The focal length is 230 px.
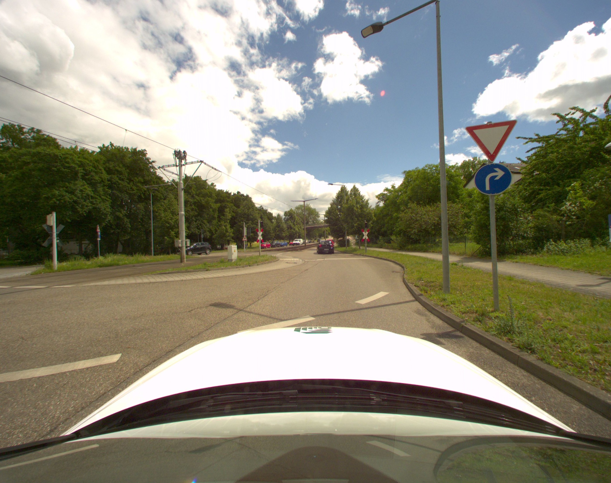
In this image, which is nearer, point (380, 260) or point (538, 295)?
point (538, 295)

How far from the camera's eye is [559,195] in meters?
17.0

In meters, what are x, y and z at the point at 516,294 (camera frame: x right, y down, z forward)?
(4.69, 1.22, 5.18)

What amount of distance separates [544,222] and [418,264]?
761 centimetres

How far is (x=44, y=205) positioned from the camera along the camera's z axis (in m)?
21.9

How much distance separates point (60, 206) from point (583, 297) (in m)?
35.5

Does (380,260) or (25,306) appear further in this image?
(380,260)

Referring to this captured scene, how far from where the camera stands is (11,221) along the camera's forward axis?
2407 cm

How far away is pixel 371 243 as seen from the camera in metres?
32.2

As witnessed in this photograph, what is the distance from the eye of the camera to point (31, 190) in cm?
2187

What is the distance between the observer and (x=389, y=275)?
32.0 feet

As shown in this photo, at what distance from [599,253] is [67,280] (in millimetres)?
22412

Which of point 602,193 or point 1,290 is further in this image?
point 602,193

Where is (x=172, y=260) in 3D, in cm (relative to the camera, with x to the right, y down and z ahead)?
(-1180, 171, 1970)

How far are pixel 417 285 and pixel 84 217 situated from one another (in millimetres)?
40612

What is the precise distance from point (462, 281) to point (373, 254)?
13140mm

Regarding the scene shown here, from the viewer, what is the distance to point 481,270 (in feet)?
28.5

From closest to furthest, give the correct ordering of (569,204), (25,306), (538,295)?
(538,295) → (25,306) → (569,204)

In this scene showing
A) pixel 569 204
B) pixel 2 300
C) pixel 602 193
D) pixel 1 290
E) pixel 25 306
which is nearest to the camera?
pixel 25 306

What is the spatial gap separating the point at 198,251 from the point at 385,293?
27827 millimetres

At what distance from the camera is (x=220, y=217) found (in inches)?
1986

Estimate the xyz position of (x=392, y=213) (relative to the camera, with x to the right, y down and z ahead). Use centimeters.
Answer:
(1152, -368, 3199)

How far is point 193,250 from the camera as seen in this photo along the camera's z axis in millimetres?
28612
